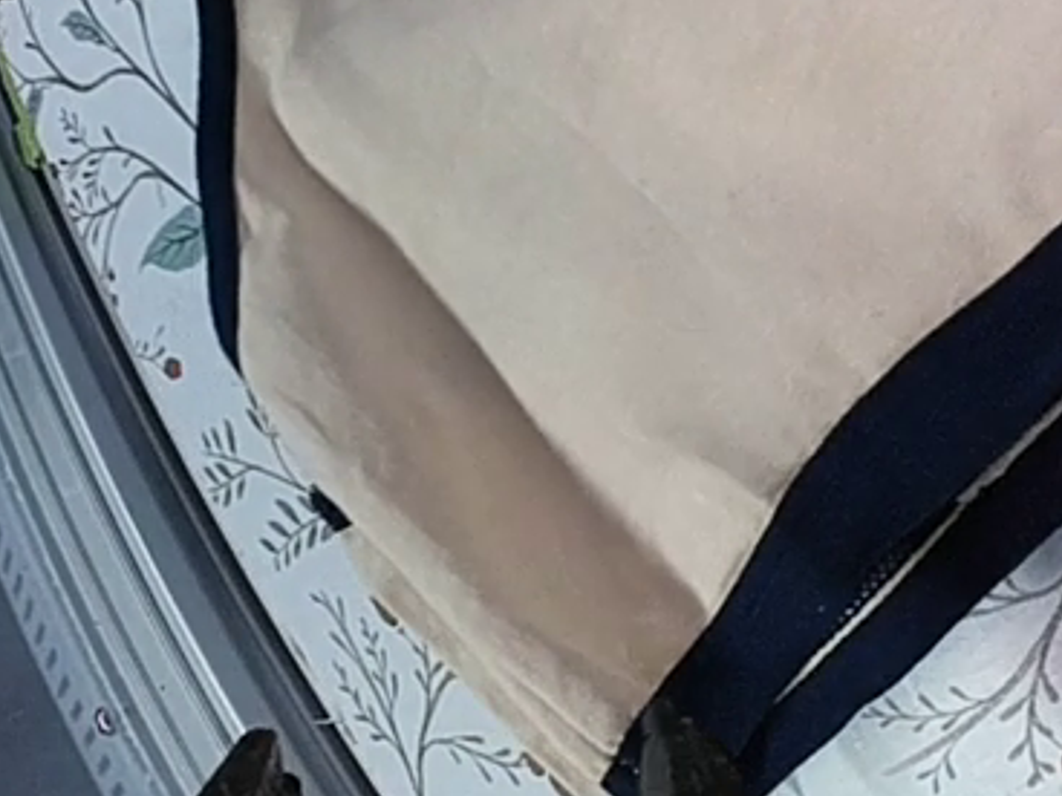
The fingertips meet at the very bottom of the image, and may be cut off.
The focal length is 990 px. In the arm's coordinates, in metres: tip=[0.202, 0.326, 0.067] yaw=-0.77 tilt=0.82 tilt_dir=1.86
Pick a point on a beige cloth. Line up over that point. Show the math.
Beige cloth: at (696, 18)
Going straight down, the gripper lands at: (695, 621)
Offset right in the image ≈ 0.003 m
Offset up in the image ≈ 0.079 m
Image right, in the arm's axes = (cos(yaw), sin(yaw)) = (cos(-0.77), sin(-0.77)) = (0.718, -0.696)
Image up, in the arm's axes = (-sin(yaw), cos(yaw)) = (0.696, 0.718)
Move = offset right · image right + offset up · image up = 0.003 · (0.718, -0.696) + 0.079 · (0.696, 0.718) = (0.057, 0.055) m
Target = tip + move = (0.202, 0.326) + (0.057, 0.055) = (0.259, 0.381) m
Length of the move = √(0.057² + 0.055²) = 0.079 m
Lined up already (within 0.02 m)? 0.079 ≥ 0.02, so no
